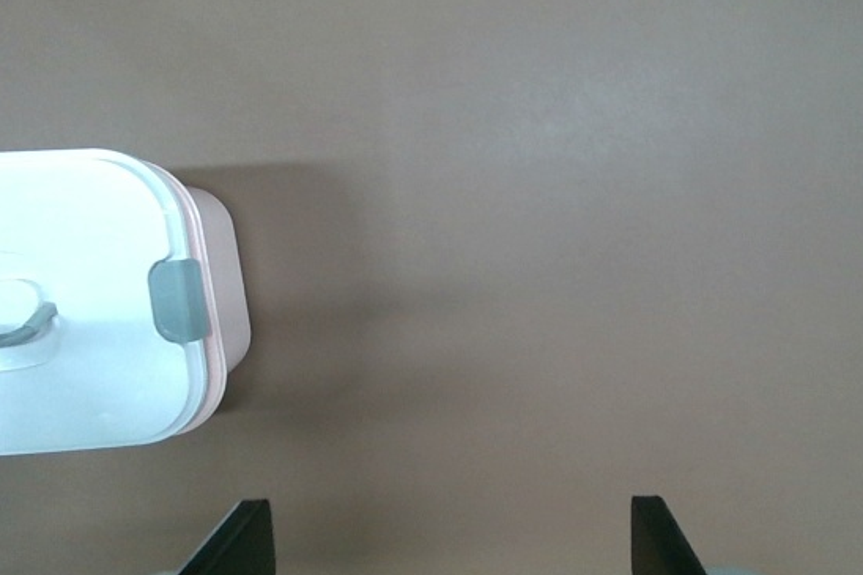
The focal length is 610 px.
depth of the translucent pink box at <211, 320>
A: 537.1 centimeters
B: 51.9 centimeters
C: 246.4 centimeters
D: 113.1 centimeters
Answer:
B: 51.9 centimeters
On which side, left or right, of the fingers is the translucent pink box at <211, 320>?
A: left
B: right
Answer:
A: left
